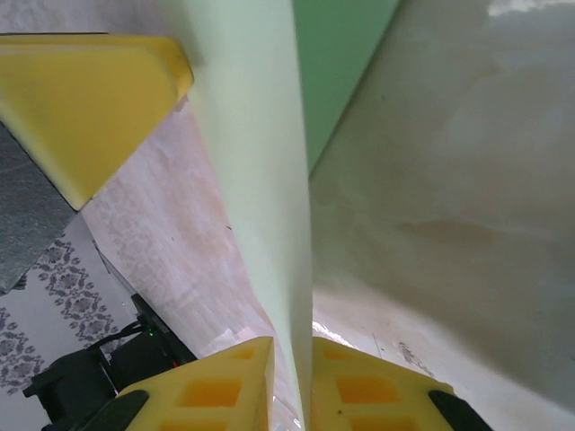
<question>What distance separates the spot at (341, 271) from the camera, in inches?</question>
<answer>Maybe 4.4 inches.</answer>
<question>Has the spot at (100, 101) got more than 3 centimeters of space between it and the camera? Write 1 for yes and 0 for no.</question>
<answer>1</answer>
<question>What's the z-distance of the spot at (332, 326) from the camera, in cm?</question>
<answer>Approximately 13.1 centimeters.</answer>
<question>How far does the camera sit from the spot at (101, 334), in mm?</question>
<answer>689 millimeters.</answer>
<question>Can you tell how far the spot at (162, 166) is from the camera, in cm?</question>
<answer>About 19.4 centimeters.</answer>
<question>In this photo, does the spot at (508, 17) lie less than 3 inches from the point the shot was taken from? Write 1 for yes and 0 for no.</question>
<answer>1</answer>
